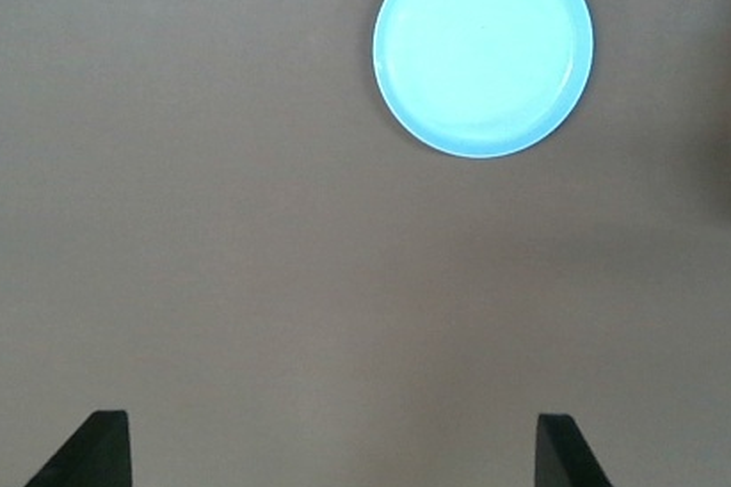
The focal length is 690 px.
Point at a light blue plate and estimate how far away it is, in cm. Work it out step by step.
Pixel: (482, 32)
Opposite edges: (374, 47), (591, 47)
Apparent size = 591 - 374 = 217 px
Physical size ~ 18.4 cm
Distance = focal length * physical size / apparent size = 690 * 18.4 / 217 = 58.5 cm
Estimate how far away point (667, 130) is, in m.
0.606
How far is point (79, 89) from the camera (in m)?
0.631
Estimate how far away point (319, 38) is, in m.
0.608
